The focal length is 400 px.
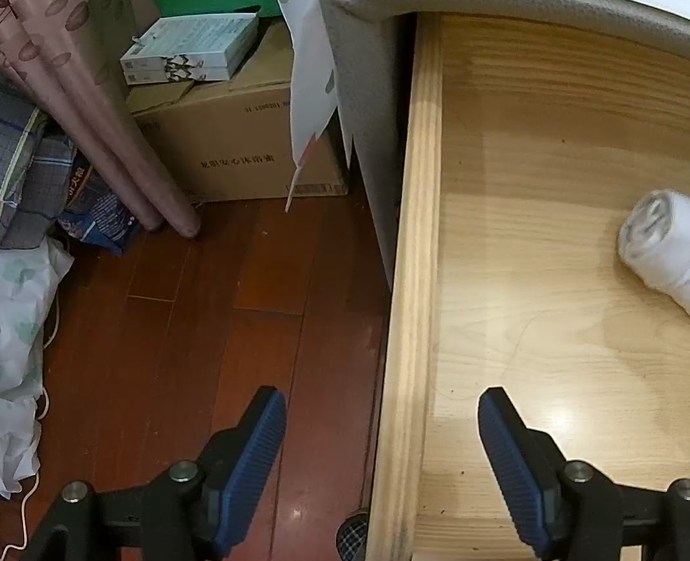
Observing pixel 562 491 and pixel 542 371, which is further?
pixel 542 371

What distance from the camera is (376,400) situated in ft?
1.721

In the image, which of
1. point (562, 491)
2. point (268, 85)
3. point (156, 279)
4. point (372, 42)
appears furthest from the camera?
point (156, 279)

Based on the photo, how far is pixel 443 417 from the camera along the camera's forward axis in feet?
0.620

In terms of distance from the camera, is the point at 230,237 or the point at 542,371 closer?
the point at 542,371

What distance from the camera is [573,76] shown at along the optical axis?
0.220 metres

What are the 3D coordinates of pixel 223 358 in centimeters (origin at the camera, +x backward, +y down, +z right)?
(-58.7, 11.9, -19.0)

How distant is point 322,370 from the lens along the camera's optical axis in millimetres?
553

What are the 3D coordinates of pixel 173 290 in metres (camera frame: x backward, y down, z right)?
(-0.649, 0.017, -0.301)

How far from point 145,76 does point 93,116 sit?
0.554 feet

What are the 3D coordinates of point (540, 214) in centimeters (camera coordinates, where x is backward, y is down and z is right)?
(-22.0, -4.1, 11.9)

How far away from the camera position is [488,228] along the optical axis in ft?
0.730

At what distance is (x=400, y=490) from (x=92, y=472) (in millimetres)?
712

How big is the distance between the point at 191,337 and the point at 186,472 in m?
0.581

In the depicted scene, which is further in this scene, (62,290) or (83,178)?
(62,290)

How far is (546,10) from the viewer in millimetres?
110

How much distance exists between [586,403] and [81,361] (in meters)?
0.798

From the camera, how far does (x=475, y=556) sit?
10.5 centimetres

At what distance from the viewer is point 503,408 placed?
96 millimetres

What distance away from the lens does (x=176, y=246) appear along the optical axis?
0.681 meters

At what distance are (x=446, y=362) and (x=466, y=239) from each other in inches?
2.88

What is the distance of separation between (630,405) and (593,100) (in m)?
0.219

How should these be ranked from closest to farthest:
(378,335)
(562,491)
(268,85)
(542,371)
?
(562,491) < (542,371) < (268,85) < (378,335)
